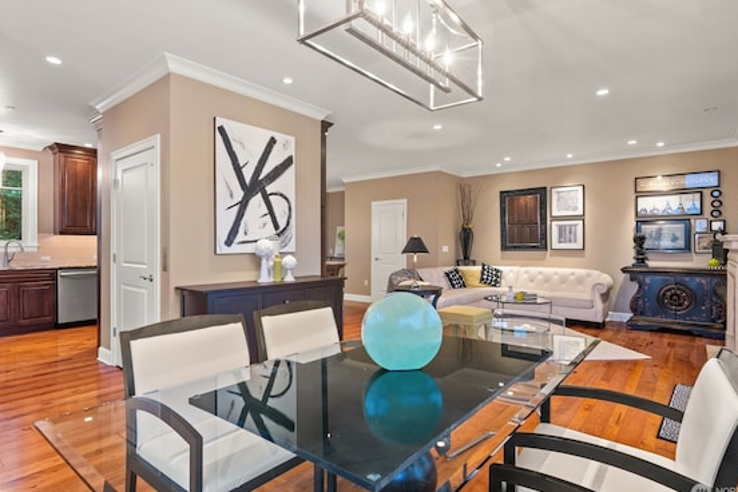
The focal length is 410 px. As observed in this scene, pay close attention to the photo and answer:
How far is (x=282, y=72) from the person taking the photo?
335 cm

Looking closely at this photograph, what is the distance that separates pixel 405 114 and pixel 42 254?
554 cm

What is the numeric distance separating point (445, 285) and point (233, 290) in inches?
168

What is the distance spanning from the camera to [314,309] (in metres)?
2.31

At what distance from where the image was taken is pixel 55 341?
4.88 m

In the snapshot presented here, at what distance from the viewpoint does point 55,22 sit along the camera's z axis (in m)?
2.52

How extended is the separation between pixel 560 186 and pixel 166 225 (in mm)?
6095

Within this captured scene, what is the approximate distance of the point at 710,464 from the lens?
1070mm

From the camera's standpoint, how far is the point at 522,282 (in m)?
6.91

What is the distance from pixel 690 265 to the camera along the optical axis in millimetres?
5915

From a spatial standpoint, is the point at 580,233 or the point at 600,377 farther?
the point at 580,233

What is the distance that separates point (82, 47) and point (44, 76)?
0.83 m

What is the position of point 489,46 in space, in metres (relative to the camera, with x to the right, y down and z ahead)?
(0.86, -1.42, 2.90)

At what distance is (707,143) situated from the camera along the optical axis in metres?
5.69

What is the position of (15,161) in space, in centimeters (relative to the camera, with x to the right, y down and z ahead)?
(-494, -119, 566)

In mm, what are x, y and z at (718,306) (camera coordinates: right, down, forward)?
(4385, 757, 5304)

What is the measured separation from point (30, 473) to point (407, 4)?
10.6ft

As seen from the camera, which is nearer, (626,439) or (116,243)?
(626,439)

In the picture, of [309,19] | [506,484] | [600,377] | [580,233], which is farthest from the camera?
[580,233]

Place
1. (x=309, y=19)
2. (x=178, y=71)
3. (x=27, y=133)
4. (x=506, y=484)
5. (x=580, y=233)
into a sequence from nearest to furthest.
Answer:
(x=506, y=484), (x=309, y=19), (x=178, y=71), (x=27, y=133), (x=580, y=233)

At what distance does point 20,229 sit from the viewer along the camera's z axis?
5779 mm

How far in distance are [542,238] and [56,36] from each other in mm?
6779
